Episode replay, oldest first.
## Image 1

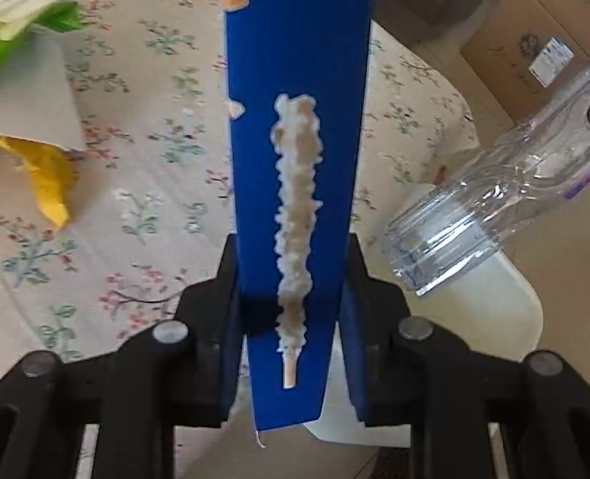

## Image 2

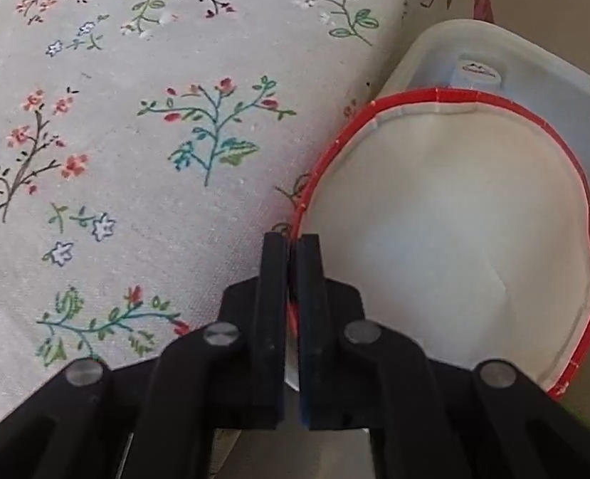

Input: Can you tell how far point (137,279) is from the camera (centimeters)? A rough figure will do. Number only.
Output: 13
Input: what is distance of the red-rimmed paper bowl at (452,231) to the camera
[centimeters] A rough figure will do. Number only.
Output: 14
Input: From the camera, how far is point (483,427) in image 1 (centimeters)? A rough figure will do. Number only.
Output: 6
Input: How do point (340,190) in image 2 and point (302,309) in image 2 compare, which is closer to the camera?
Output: point (302,309) in image 2
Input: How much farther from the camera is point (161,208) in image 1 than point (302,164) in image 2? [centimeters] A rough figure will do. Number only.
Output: 13
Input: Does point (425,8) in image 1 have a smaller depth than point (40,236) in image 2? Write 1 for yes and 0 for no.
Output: 0
